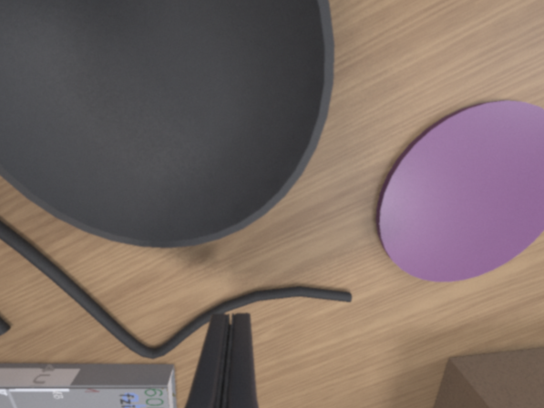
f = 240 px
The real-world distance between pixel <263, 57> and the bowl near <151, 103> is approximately 4.6cm.
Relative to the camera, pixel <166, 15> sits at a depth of 8.4cm.
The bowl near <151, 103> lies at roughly 9.3cm from the camera.
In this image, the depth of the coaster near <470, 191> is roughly 12.0cm.
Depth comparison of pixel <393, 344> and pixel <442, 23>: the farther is pixel <393, 344>.
